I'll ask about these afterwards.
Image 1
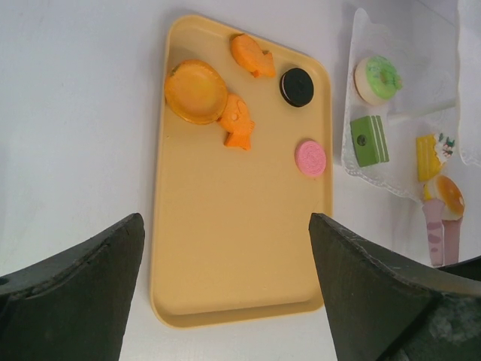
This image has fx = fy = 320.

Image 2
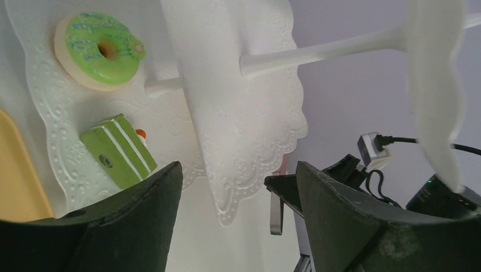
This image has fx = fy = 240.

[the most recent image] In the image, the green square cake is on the left.
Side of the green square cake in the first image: right.
